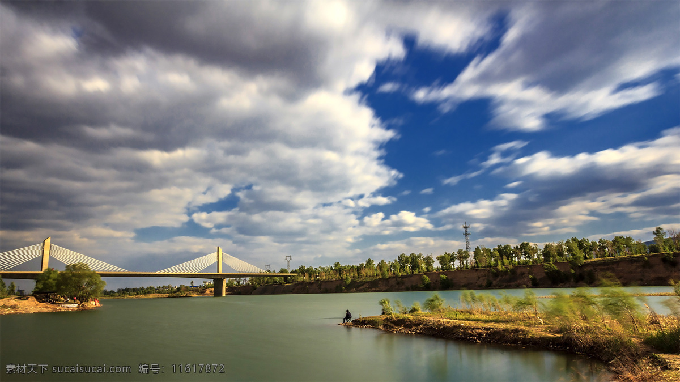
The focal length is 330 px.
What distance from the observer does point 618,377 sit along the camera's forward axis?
11711mm

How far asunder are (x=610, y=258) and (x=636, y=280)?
10.2 meters

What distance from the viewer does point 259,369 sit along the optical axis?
16188mm

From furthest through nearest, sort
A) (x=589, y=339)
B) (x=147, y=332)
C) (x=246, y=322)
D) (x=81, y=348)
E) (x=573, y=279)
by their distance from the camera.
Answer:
(x=573, y=279) > (x=246, y=322) > (x=147, y=332) > (x=81, y=348) > (x=589, y=339)

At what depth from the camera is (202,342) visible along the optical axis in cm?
2417

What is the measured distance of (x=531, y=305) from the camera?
20250 millimetres

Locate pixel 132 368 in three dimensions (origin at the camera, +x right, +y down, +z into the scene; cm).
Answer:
(-1048, 899, 1656)

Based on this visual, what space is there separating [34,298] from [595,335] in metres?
73.9

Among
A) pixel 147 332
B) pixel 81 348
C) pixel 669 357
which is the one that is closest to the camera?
pixel 669 357

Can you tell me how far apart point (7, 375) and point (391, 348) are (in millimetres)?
19123

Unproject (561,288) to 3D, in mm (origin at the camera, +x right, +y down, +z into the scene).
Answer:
(52071, 22868, 77000)

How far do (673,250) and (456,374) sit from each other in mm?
96489

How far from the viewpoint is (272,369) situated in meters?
16.1

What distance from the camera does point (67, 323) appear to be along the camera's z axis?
36.2 metres

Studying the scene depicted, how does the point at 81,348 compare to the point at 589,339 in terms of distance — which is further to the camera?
the point at 81,348

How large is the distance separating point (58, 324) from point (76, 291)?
22020 mm

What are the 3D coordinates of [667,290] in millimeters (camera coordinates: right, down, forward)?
(49191, 14949, 49188)

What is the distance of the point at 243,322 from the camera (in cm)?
3741

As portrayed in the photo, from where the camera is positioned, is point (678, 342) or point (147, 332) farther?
point (147, 332)

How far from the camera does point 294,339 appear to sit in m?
24.0

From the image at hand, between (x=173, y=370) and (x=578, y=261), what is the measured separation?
91.4 metres

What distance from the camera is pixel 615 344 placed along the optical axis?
13.5m

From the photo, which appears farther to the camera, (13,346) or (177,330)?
(177,330)
